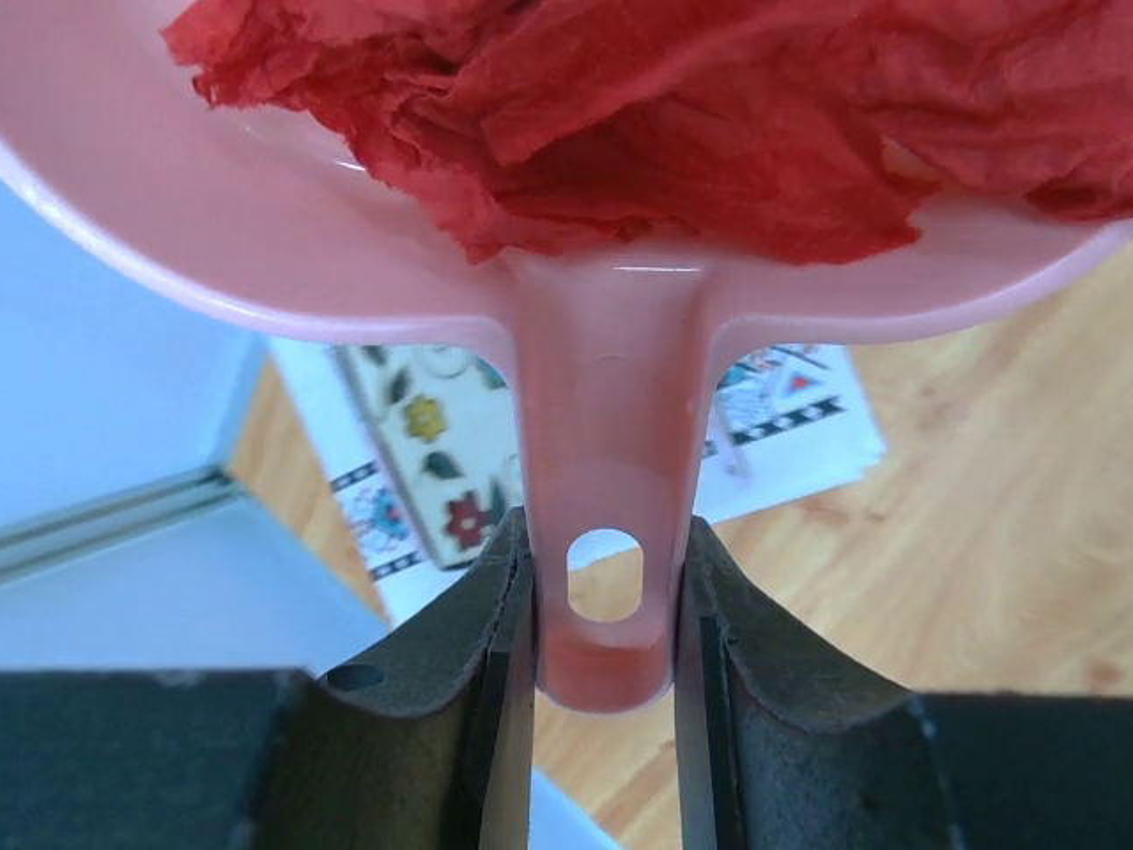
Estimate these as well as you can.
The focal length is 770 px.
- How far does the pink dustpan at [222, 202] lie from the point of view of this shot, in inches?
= 4.1
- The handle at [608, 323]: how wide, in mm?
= 26
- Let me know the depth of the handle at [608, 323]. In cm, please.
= 10.8
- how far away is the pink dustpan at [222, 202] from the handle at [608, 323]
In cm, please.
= 5.6
